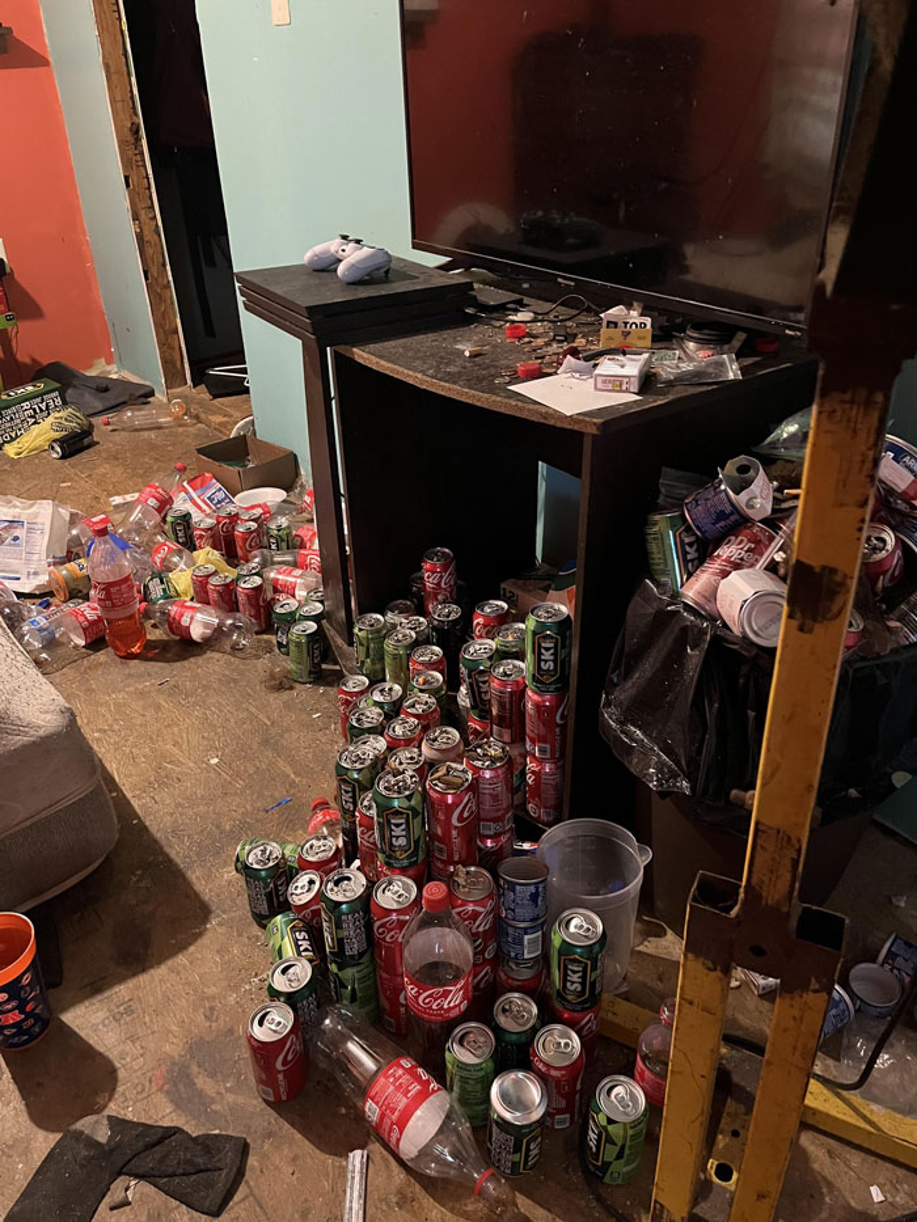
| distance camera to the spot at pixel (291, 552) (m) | 2.4 |
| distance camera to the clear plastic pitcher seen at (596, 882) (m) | 1.6 |
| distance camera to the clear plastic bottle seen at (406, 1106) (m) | 1.3 |
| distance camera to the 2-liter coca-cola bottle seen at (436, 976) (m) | 1.4 |
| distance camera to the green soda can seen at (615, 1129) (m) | 1.3 |
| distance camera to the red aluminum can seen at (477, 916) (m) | 1.4 |
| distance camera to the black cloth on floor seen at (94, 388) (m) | 3.6 |
